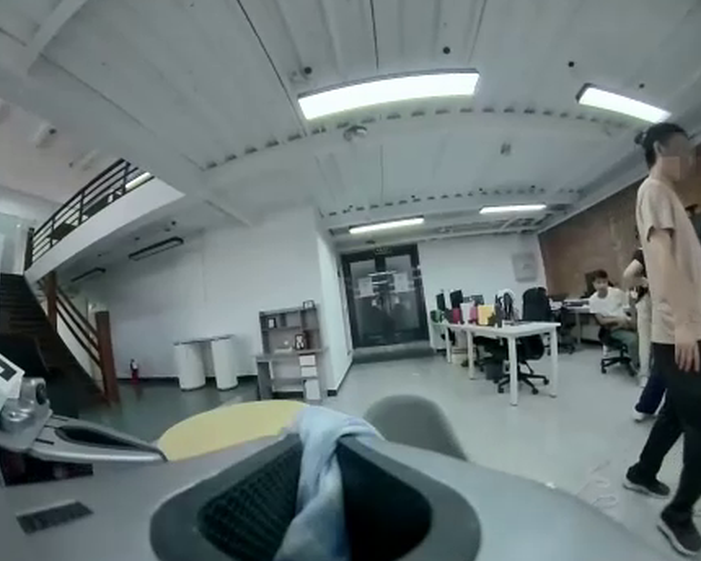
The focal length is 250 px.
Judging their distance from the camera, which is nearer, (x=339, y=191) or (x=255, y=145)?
(x=255, y=145)

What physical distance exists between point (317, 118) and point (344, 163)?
81.0cm

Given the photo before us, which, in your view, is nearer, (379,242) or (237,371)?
(237,371)

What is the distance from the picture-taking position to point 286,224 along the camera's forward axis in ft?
11.523

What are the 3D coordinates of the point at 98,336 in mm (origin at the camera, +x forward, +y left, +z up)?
(2252, 3337, -626)

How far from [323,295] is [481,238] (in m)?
3.589

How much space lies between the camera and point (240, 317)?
3385 millimetres

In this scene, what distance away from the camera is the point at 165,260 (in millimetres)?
3681

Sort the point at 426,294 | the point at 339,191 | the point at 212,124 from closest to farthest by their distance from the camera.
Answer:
the point at 212,124
the point at 339,191
the point at 426,294

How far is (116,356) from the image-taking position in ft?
11.700

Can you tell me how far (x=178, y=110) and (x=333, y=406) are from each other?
330.4 cm

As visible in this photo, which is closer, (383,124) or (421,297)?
(383,124)

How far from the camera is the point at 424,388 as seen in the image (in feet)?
9.624

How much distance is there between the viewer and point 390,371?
13.465ft

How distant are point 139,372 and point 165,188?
3529 mm

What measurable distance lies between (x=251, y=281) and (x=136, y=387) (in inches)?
112.94

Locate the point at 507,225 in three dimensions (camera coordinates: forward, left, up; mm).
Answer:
(4697, -3219, 1185)

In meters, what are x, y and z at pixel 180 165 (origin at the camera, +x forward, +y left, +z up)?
(2.034, 1.631, 1.193)

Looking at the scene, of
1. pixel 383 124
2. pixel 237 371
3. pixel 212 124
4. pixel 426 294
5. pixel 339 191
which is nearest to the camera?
pixel 212 124

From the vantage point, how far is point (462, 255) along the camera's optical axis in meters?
4.854

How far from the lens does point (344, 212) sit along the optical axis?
4155 millimetres

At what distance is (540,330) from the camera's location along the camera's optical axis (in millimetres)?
2054

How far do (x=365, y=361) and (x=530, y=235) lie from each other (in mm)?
4450
